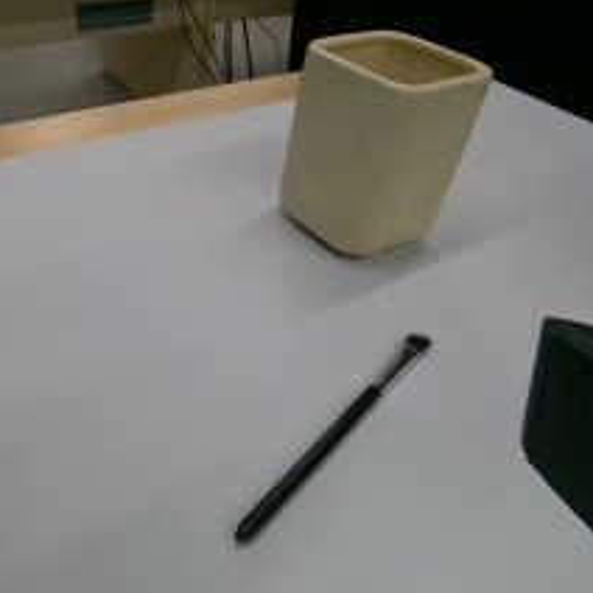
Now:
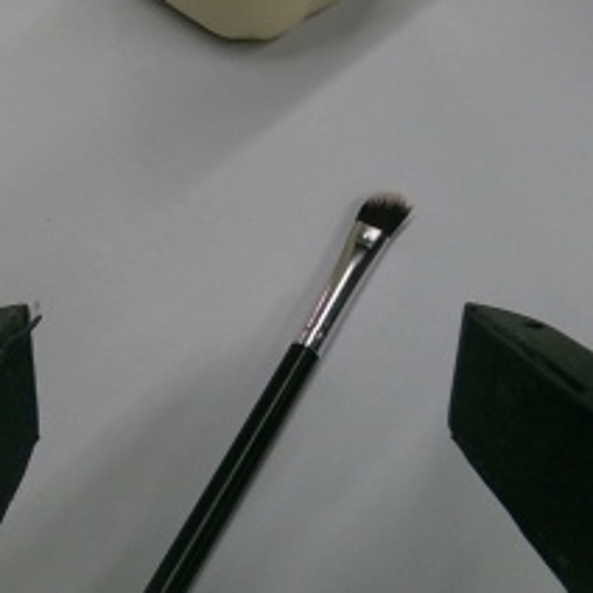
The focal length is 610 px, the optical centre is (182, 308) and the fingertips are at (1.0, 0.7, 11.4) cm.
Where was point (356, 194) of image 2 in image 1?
[403, 333]
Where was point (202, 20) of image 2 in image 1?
[327, 240]
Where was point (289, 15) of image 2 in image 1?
[375, 244]
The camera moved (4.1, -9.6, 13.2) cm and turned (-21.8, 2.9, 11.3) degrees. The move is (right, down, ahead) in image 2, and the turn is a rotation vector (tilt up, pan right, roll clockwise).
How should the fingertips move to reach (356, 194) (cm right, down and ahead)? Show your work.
Match in image 1: (403, 333)
Lens distortion: small
Corrected for the turn = (403, 333) rotated by (21.8, -2.9, -11.3) degrees = (360, 51)
Parallax in y = 51 - 194 = -143 px
Pixels from centre = 51 - 308 = -257 px
Depth = (focal length * move down - pixels from centre * move ahead) / parallax = (610 * (-9.6) - (-257) * 13.2) / (-143) = (-5856 - (-3392.4)) / (-143) = -2463.6 / (-143) = 17.2 cm
Right of the camera = (x - centre x) * depth / focal length = (356 - 182) * 17.2 / 610 = 4.9 cm
Down from the camera = (y - centre y) * depth / focal length = (194 - 308) * 17.2 / 610 = -3.2 cm
Offset = (right, down, depth) - fingertips = (4.9, -3.2, 17.2) - (1.0, 0.7, 11.4) = (3.9, -3.9, 5.8) cm
Is that point where the fingertips would close? no
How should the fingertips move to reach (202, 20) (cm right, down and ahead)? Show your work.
Match in image 1: (327, 240)
Lens distortion: small
Corrected for the turn = (327, 240) rotated by (21.8, -2.9, -11.3) degrees = (269, -44)
Parallax in x = 269 - 202 = 67 px
Pixels from centre = 269 - 182 = 87 px
Depth = (focal length * move right - pixels from centre * move ahead) / parallax = (610 * 4.1 - 87 * 13.2) / 67 = (2501 - 1148.4) / 67 = 1352.6 / 67 = 20.2 cm
Right of the camera = (x - centre x) * depth / focal length = (202 - 182) * 20.2 / 610 = 0.7 cm
Down from the camera = (y - centre y) * depth / focal length = (20 - 308) * 20.2 / 610 = -9.5 cm
Offset = (right, down, depth) - fingertips = (0.7, -9.5, 20.2) - (1.0, 0.7, 11.4) = (-0.3, -10.2, 8.8) cm
Is that point where the fingertips would close? no
